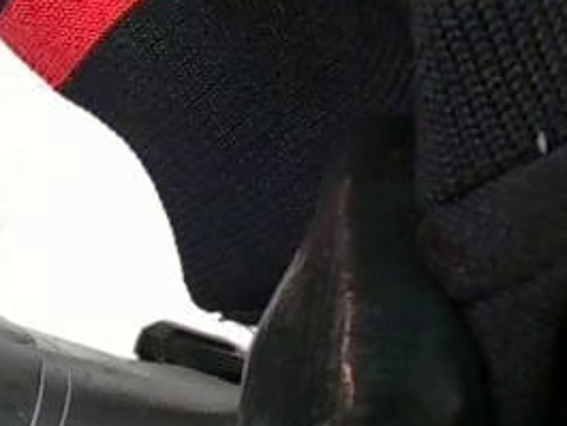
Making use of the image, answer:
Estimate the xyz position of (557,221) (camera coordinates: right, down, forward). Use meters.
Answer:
(0.019, 0.001, 0.058)

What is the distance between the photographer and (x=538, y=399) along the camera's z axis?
0.200ft

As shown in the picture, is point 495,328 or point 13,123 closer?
point 495,328

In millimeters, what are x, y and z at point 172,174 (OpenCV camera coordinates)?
(-15, -5, 119)

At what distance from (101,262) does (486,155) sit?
0.91 meters

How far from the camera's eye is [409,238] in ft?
0.21

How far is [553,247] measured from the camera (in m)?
0.06

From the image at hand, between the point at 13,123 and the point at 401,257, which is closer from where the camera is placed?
the point at 401,257

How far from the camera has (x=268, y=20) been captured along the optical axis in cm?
11.1

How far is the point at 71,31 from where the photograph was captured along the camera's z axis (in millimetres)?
119

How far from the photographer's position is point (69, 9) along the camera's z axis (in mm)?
118

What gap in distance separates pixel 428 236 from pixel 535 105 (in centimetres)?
1.2

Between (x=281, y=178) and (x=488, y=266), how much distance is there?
57 millimetres

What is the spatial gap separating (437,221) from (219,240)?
61 millimetres

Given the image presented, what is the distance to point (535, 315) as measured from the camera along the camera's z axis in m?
0.06

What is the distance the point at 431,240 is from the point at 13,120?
3.300 feet

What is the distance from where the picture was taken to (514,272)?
0.06 meters

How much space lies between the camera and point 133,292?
0.92 meters

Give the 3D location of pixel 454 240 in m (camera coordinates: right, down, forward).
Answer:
(0.012, 0.002, 0.060)
